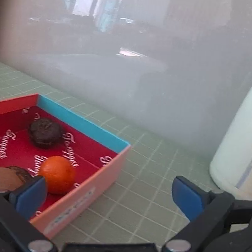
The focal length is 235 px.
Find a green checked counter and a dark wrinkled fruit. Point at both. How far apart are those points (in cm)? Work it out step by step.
Green checked counter: at (147, 202), depth ≈ 28.3 cm
Dark wrinkled fruit: at (45, 132), depth ≈ 31.1 cm
Gap in the image plane ≈ 16.1 cm
Depth gap = 31.1 - 28.3 = 2.8 cm
Distance = √(gap in the image plane² + depth gap²) = √(16.1² + 2.8²) = 16.3 cm
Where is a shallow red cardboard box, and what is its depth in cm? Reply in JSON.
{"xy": [83, 193], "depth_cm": 20.5}
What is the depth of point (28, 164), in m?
0.28
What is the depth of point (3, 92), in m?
0.44
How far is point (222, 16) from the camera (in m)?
0.39
